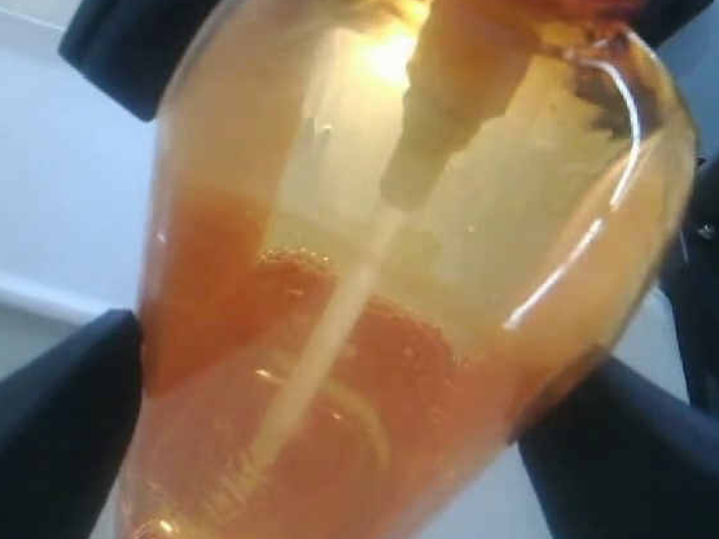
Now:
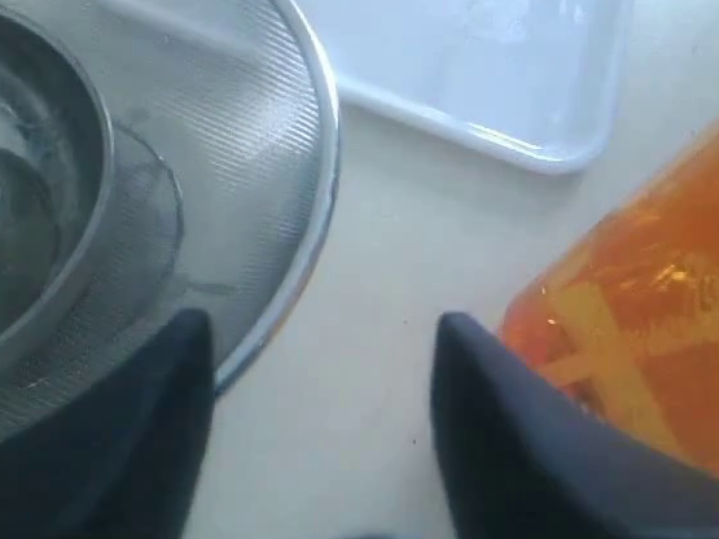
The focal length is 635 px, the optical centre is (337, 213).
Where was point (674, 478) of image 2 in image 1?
on the gripper
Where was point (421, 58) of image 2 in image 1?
[96, 215]
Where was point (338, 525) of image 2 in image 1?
out of view
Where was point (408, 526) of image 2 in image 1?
out of view
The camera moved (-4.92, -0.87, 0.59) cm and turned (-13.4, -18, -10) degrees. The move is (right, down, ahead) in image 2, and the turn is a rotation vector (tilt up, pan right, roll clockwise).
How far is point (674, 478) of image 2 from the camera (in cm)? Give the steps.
In image 1: it moves with the camera, so can't triangulate
Depth ≈ 7.4 cm
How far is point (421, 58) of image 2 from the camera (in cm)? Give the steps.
In image 1: (96, 215)
Lens distortion: small
Without the rotation = (96, 215) rotated by (13.4, 18, 10) degrees = (318, 44)
Parallax in x = 318 - 421 = -103 px
Pixels from centre = 318 - 337 = -19 px
Depth = (focal length · move right - pixels from centre · move ahead) / parallax = (635 · (-4.92) - (-19) · 0.59) / (-103) = (-3124.2 - (-11.21)) / (-103) = -3112.99 / (-103) = 30.2 cm
